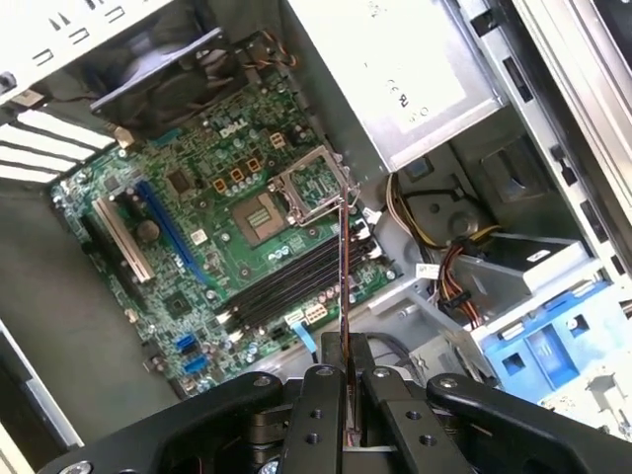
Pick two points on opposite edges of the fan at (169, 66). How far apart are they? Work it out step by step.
Real span: about 8.7 cm
Edges: (94, 113), (222, 35)
Apparent span = sqrt((222 - 94)^2 + (113 - 35)^2) = 150 px
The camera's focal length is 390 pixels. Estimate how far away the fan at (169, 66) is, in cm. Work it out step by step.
Distance from the camera = focal length * real span / apparent span = 390 * 8.7 / 150 = 22.6 cm
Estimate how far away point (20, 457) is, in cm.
21.4
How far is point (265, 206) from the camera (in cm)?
36.5
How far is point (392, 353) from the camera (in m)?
0.39
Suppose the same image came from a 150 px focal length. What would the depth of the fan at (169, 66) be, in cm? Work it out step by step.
Distance from the camera = focal length * real span / apparent span = 150 * 8.7 / 150 = 8.7 cm
